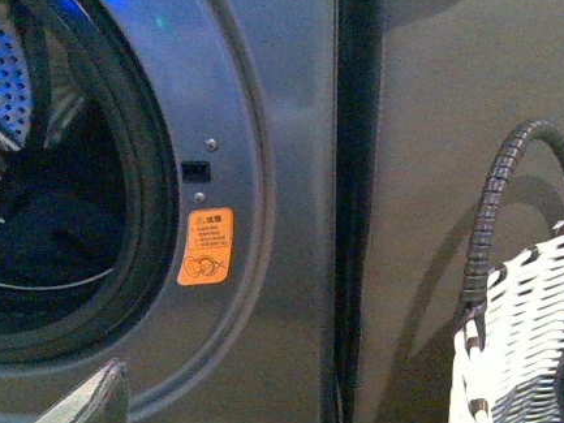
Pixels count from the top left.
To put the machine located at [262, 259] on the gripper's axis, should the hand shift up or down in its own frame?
down

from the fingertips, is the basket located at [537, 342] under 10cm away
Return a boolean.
false

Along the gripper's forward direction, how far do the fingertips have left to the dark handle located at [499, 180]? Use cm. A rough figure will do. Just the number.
15

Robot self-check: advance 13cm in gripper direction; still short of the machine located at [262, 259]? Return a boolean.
true

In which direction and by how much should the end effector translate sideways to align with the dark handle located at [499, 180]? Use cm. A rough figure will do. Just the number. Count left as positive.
-9

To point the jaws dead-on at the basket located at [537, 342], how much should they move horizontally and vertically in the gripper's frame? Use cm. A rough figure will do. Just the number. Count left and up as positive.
[-16, -16]

